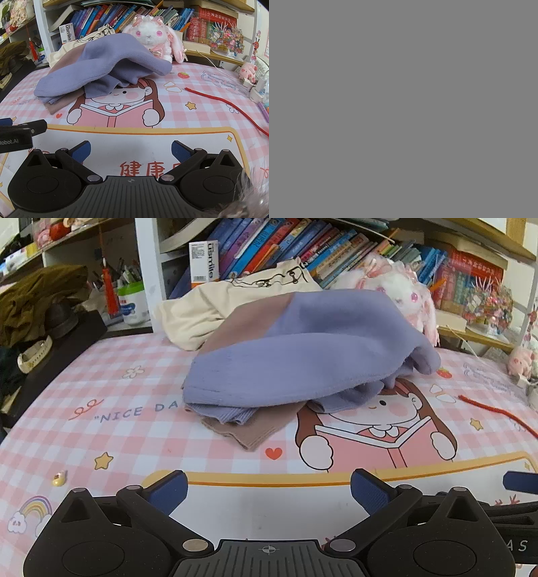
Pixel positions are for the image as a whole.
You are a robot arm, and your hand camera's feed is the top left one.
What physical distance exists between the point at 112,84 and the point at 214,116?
233 millimetres

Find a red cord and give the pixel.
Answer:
[228,102]

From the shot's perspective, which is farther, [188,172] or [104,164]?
[104,164]

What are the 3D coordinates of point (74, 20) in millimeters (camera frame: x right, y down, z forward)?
(-254, -419, 417)

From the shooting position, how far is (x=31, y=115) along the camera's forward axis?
0.858 feet

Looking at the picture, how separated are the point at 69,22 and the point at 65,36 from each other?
10.4 cm

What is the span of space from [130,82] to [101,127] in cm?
14.3

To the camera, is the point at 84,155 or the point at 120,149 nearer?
the point at 84,155

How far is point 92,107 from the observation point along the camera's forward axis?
10.39 inches

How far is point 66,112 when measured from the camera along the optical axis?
260mm

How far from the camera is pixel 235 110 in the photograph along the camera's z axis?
22.8 centimetres

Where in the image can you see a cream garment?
(62, 53)

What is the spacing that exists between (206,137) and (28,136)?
0.250 meters

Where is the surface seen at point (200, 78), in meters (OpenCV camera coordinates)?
(0.213, -0.102, 0.330)

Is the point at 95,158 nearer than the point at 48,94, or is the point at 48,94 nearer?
the point at 95,158

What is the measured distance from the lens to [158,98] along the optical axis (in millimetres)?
271

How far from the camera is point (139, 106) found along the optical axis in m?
0.256

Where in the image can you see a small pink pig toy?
(248, 70)

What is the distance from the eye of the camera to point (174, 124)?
218 mm

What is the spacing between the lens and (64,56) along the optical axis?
0.314 m

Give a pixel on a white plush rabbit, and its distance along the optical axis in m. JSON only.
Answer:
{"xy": [154, 42], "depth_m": 0.326}
